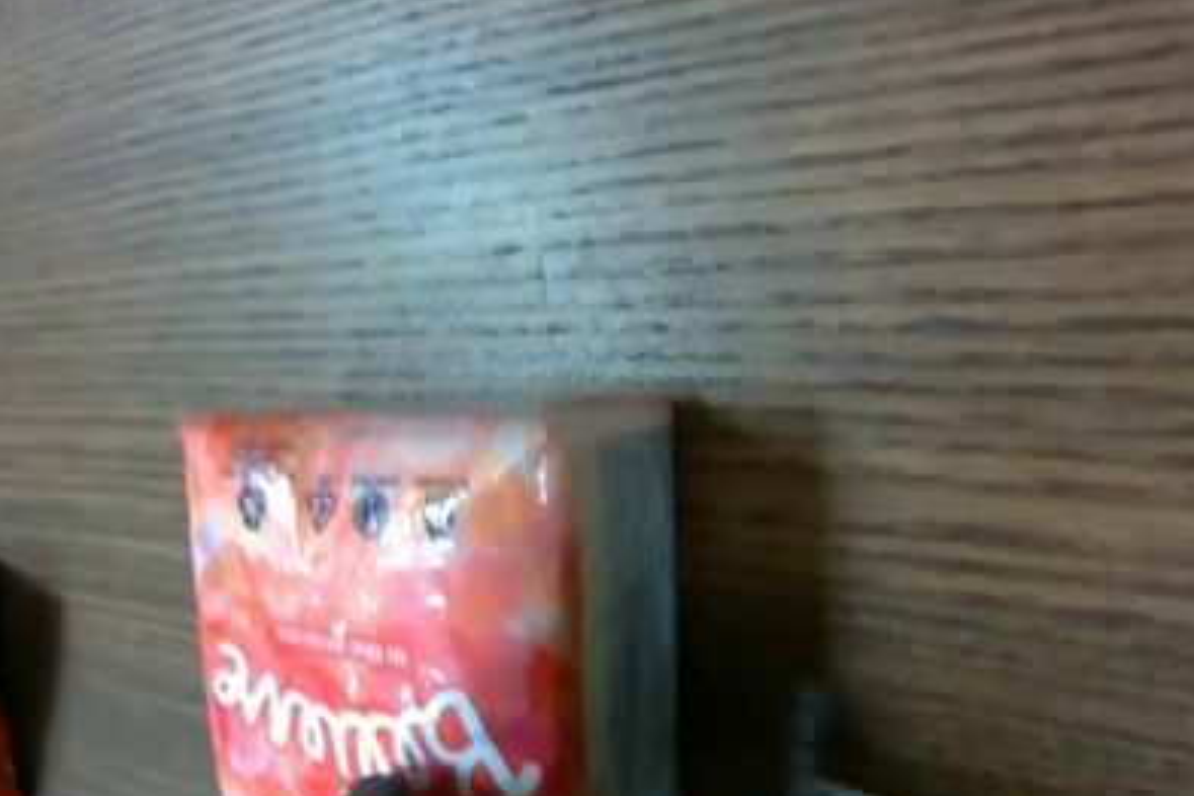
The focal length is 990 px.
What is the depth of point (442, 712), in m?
0.09
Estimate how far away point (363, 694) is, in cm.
9.3
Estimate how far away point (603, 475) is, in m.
0.09
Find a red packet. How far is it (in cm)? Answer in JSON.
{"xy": [432, 551], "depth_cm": 8.7}
